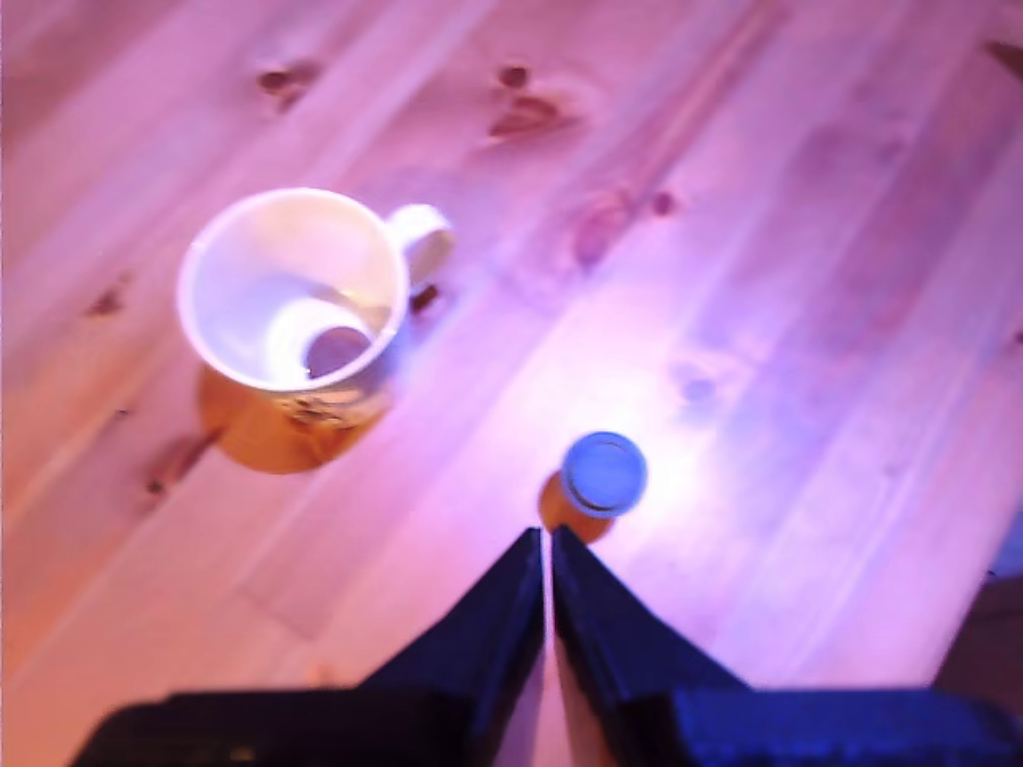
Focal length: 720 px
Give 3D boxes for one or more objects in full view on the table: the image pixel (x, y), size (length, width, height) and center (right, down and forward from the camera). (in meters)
1. white mug: [274, 272], [0.094, 0.084, 0.081], [-0.080, -0.029, 0.310] m

